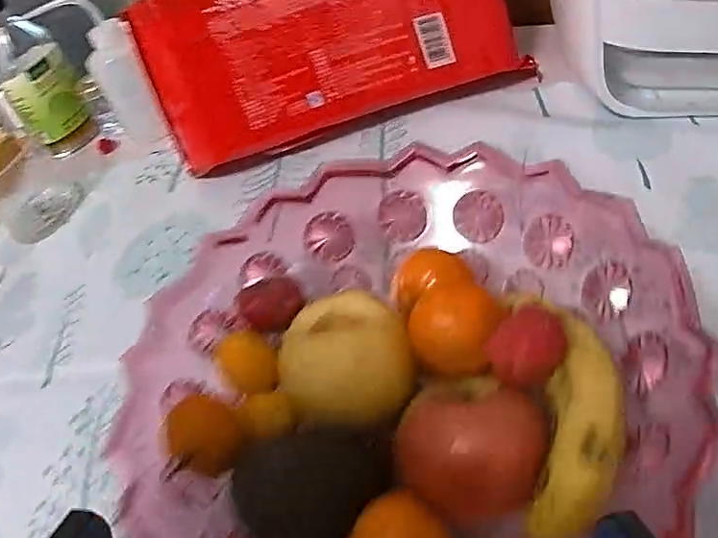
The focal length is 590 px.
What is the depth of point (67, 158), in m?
0.573
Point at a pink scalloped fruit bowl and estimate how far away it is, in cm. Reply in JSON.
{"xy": [656, 281], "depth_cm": 24.4}
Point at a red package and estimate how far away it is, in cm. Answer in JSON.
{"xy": [331, 68], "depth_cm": 40.2}
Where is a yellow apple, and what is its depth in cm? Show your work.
Pixel: (343, 357)
Edge pixels: (276, 358), (414, 358)
Size in pixels = 414 − 276 = 138 px
Physical size ≈ 6.6 cm
Distance from the camera = focal length × physical size ÷ size in pixels = 590 × 6.6 ÷ 138 = 28.2 cm
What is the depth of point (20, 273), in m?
0.477
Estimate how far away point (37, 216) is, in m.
0.482
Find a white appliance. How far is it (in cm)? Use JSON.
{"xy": [684, 3], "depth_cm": 28.3}
